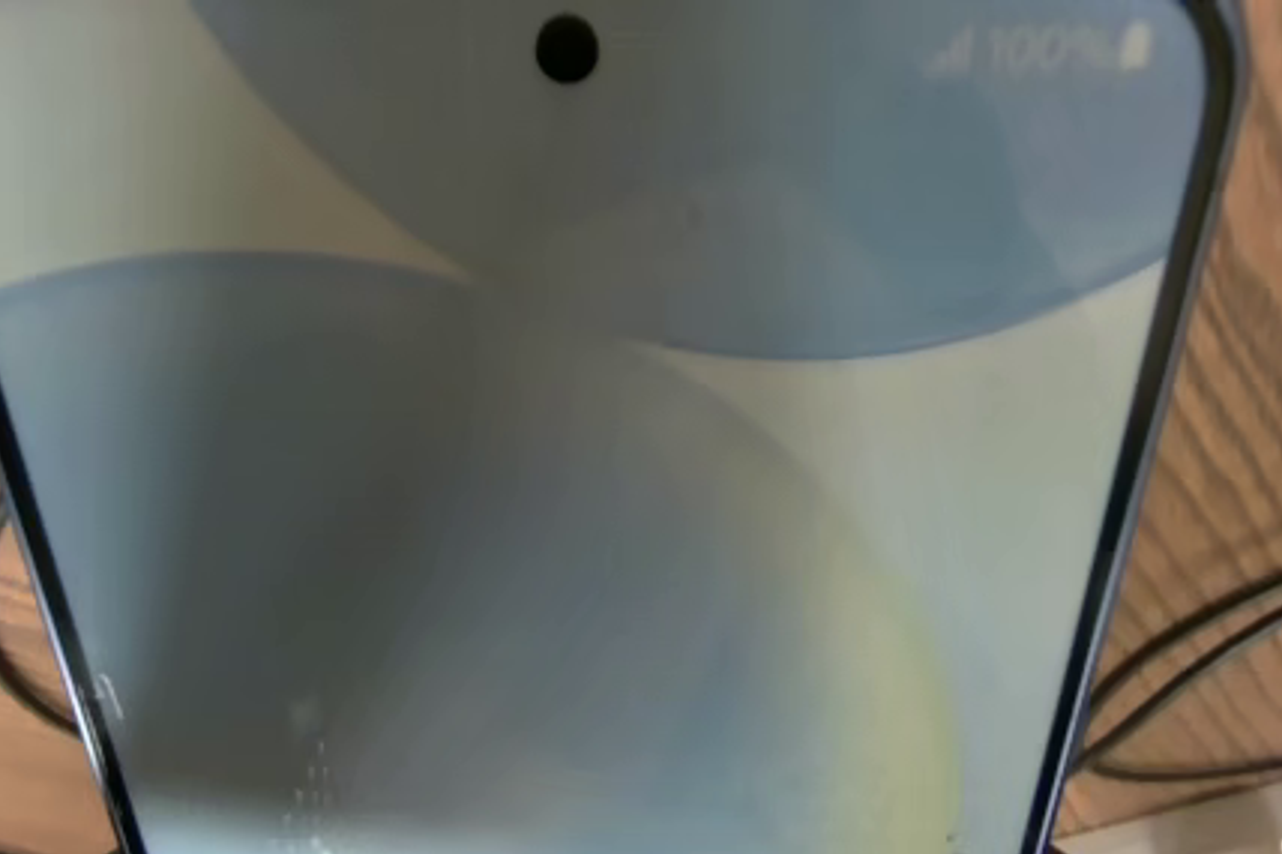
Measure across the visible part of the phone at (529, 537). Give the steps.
True size: about 7.4 cm
Edges: (22, 537), (1124, 537)
Size in the image = 1124 - 22 = 1102 px
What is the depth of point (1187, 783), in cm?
41.1
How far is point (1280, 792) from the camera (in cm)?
41.3
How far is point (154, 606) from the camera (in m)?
0.067
